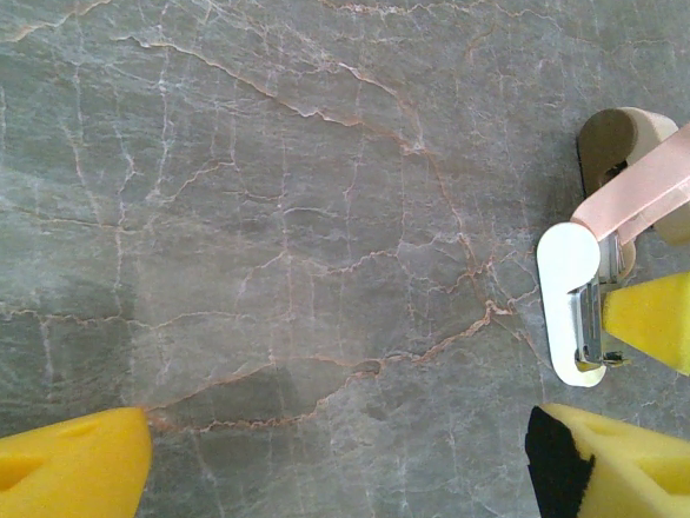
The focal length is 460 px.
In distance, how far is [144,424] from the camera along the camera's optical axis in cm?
9.3

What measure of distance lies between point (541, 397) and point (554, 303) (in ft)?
0.125

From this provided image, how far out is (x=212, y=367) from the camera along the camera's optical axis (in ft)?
0.401

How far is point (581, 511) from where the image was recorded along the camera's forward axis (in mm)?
75

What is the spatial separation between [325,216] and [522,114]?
113mm

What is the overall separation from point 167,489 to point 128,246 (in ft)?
0.201

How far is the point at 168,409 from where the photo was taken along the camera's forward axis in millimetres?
115

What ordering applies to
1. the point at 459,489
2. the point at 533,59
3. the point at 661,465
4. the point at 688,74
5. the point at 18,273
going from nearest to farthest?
1. the point at 661,465
2. the point at 18,273
3. the point at 459,489
4. the point at 533,59
5. the point at 688,74

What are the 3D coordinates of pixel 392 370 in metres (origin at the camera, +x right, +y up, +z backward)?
(0.015, -0.036, -0.151)

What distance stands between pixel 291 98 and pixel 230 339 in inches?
3.04

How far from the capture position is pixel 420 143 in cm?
17.1

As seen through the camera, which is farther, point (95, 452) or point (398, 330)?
point (398, 330)

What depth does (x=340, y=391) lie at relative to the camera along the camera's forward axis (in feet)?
0.462

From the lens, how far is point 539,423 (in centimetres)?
8.9

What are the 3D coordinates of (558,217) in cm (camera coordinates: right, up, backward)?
(9.5, 1.9, -20.7)

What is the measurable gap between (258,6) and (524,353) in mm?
158

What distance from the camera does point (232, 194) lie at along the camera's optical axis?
132 millimetres

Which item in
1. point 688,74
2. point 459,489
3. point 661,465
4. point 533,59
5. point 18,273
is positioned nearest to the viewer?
point 661,465

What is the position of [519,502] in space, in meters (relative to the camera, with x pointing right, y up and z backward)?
(0.065, -0.090, -0.172)

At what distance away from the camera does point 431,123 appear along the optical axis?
176mm

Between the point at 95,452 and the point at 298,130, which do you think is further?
the point at 298,130

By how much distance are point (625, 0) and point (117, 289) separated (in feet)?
1.007
